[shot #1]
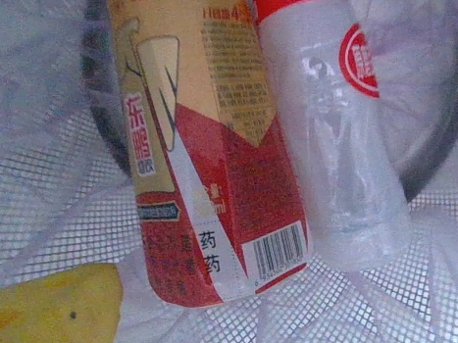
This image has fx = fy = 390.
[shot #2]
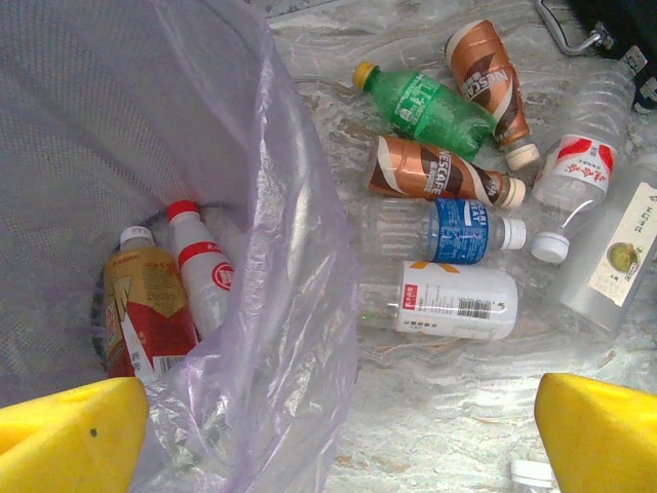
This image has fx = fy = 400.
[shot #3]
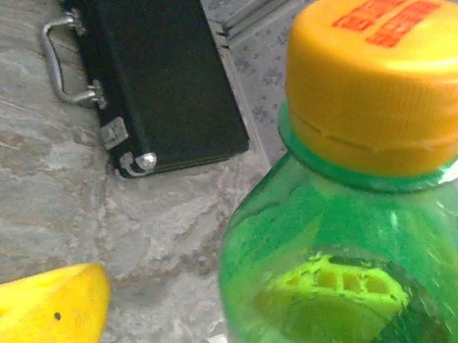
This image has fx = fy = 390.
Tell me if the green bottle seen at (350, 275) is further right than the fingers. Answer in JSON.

{"result": true}

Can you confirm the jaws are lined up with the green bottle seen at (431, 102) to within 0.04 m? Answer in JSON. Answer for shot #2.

{"result": false}

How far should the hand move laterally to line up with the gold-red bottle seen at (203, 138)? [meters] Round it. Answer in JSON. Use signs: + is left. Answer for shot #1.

{"left_m": 0.03}

